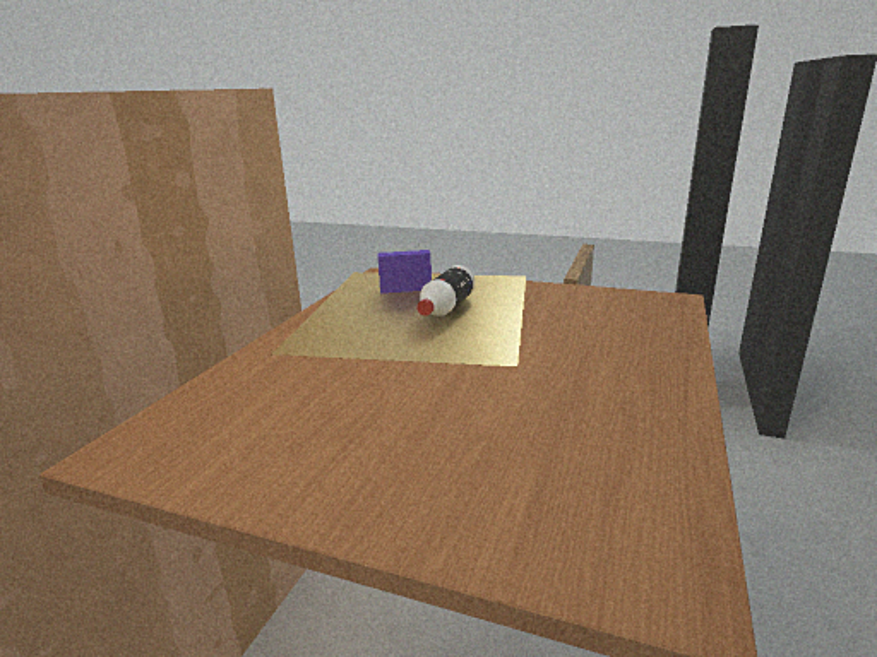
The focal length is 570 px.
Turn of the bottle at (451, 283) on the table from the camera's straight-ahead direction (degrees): 26
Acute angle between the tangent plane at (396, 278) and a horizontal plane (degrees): 90
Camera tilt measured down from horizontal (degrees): 23
